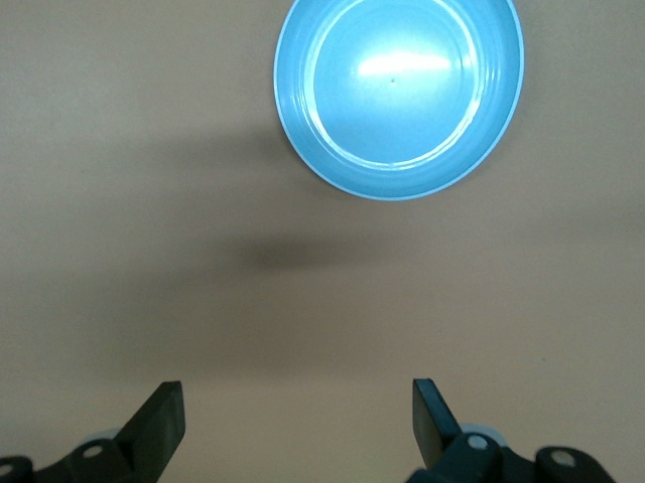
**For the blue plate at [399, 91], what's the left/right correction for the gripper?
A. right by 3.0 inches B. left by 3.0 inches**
A.

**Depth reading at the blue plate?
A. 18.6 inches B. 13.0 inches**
B.

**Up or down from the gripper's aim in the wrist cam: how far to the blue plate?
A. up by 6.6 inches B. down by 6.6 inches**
A.

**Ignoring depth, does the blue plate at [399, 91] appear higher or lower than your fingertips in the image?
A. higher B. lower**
A.

